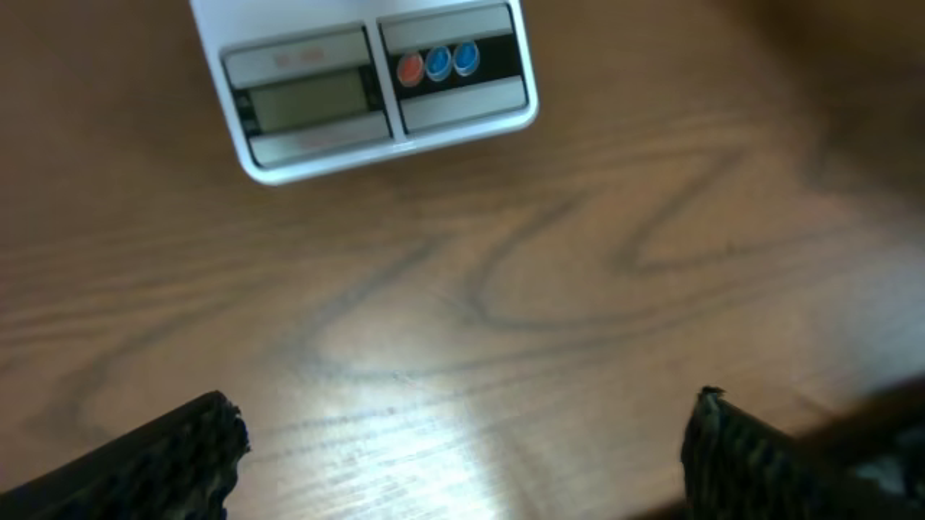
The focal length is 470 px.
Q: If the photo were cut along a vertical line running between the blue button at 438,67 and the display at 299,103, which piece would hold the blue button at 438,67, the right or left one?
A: right
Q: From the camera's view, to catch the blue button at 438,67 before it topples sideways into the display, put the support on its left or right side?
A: left
